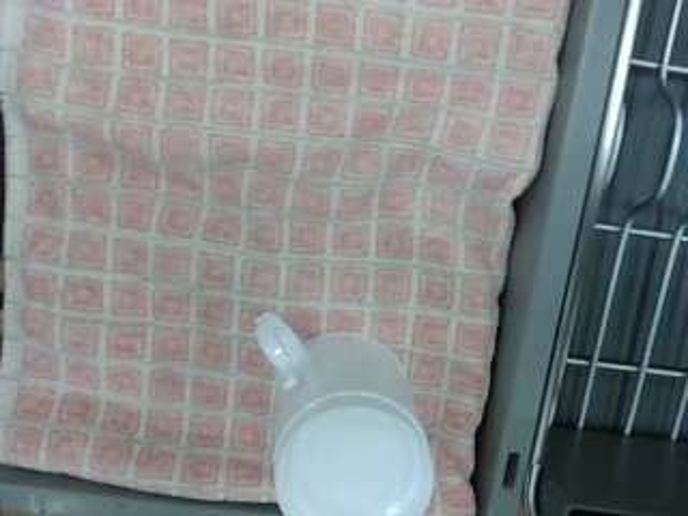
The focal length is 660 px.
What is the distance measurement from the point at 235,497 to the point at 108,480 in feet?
0.209

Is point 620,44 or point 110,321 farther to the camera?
point 110,321

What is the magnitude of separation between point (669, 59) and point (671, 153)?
53 mm

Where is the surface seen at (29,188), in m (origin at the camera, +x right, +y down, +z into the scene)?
(-0.161, -0.034, 0.326)

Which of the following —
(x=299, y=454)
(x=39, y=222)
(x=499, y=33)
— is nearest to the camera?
(x=299, y=454)

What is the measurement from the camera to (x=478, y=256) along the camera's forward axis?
13.07 inches

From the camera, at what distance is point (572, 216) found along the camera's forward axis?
30.3 centimetres

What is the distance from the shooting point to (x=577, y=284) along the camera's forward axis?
310 mm

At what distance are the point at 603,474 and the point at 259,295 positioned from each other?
20.0cm

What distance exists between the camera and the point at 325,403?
268 millimetres

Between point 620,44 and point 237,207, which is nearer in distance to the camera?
point 620,44

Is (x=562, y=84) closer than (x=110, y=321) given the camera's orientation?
Yes

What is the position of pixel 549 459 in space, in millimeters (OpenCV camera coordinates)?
(102, 107, 349)

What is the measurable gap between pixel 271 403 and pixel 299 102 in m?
0.155

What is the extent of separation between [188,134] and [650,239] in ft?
0.899

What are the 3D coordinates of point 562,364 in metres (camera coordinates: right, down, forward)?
(0.100, 0.052, 0.320)

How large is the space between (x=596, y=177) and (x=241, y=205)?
6.58 inches

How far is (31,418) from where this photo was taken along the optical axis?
33.8 cm

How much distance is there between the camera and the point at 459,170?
31.5cm

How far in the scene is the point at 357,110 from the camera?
1.037 feet

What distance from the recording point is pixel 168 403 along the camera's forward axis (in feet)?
1.133

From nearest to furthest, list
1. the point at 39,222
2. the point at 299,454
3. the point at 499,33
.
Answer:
1. the point at 299,454
2. the point at 499,33
3. the point at 39,222

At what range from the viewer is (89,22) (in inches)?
12.07
